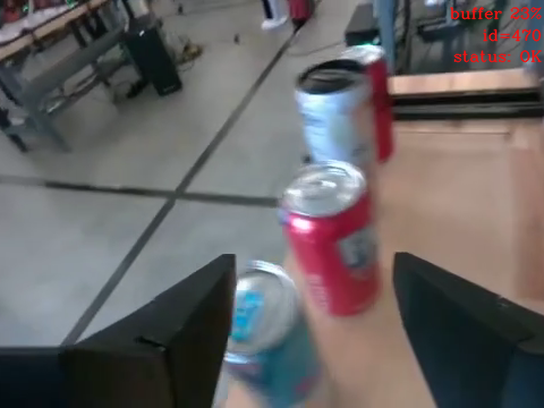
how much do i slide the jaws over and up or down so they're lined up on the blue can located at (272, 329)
Left: 1.6 cm, down: 5.3 cm.

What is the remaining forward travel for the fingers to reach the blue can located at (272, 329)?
4.1 cm.

